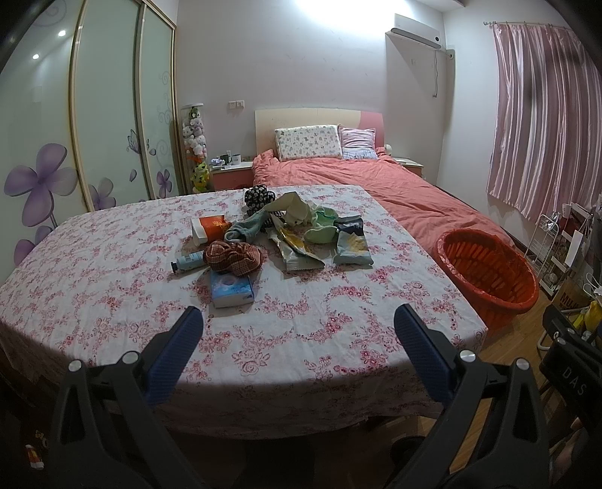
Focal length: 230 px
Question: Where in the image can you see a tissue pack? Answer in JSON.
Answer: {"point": [231, 289]}

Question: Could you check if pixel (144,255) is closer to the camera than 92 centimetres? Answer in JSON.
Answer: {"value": true}

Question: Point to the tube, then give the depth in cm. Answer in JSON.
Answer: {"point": [187, 260], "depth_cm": 33.2}

